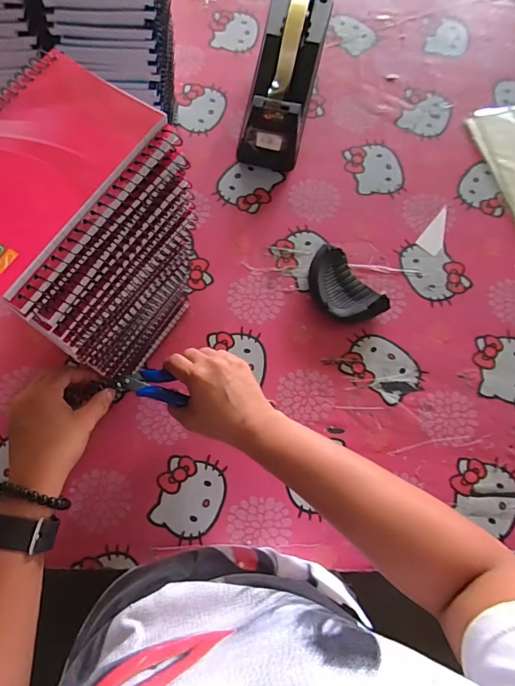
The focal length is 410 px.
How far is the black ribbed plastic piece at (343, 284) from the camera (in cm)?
48.8
